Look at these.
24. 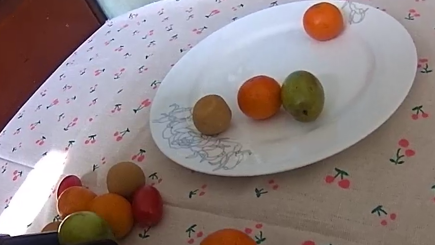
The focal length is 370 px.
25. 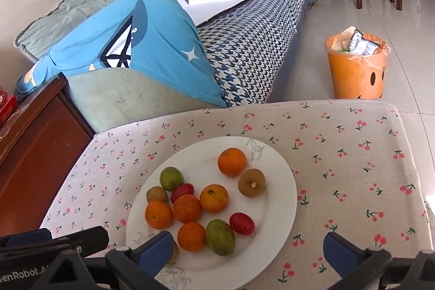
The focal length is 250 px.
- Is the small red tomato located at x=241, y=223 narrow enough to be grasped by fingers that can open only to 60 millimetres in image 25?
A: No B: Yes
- B: Yes
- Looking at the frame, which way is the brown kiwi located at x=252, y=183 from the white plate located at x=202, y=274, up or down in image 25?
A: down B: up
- B: up
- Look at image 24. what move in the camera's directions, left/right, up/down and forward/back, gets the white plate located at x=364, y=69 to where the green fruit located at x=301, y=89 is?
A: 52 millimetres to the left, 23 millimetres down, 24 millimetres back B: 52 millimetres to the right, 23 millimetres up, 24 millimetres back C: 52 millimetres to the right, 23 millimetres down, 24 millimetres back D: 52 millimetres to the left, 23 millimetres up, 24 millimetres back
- A: 52 millimetres to the left, 23 millimetres down, 24 millimetres back
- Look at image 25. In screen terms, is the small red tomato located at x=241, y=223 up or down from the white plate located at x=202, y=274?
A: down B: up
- B: up
